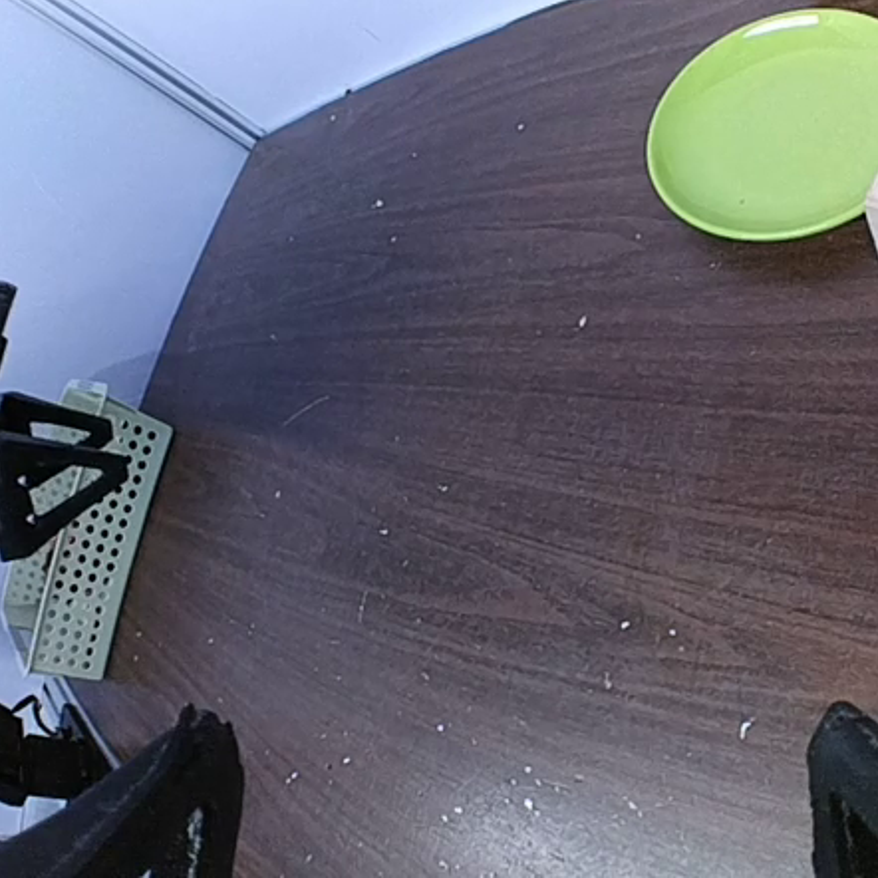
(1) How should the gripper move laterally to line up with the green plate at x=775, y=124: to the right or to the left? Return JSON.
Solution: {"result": "right"}
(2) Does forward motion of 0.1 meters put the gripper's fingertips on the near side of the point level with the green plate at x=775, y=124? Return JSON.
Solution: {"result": true}
